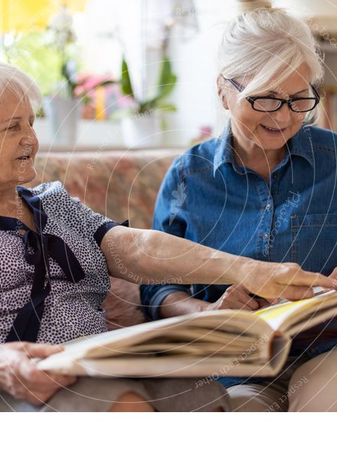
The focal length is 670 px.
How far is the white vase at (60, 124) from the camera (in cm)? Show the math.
Endpoints: (62, 95), (62, 147)
True size ≈ 15.7 cm
Size in the image = 147 - 95 = 52 px
Depth = focal length × true size / size in the image = 670 × 15.7 / 52 = 202.3 cm
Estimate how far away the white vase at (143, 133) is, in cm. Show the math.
Endpoints: (121, 131), (162, 131)
True size ≈ 13.6 cm
Size in the image = 162 - 121 = 41 px
Depth = focal length × true size / size in the image = 670 × 13.6 / 41 = 222.2 cm
